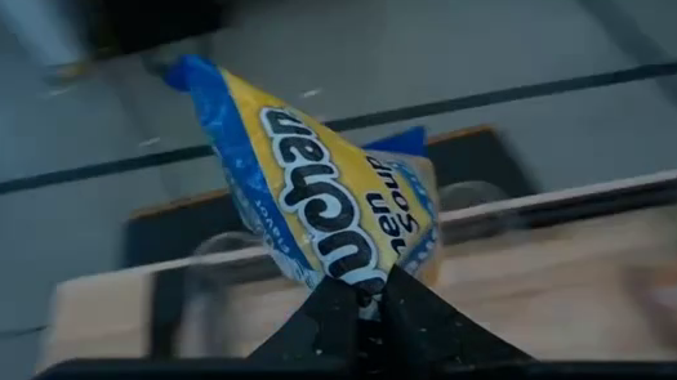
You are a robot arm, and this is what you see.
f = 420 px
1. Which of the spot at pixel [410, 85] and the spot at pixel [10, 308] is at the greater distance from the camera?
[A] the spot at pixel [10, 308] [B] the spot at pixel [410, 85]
B
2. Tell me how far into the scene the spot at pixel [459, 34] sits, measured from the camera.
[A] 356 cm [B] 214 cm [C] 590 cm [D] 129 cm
B
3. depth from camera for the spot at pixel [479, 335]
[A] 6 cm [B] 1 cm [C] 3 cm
A
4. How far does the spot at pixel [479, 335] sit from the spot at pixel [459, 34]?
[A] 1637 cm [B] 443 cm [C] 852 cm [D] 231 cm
D
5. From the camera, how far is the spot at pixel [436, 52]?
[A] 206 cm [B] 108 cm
A
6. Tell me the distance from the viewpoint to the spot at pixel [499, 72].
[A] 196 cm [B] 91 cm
A
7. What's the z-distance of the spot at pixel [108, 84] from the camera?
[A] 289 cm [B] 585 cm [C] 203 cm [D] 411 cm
C
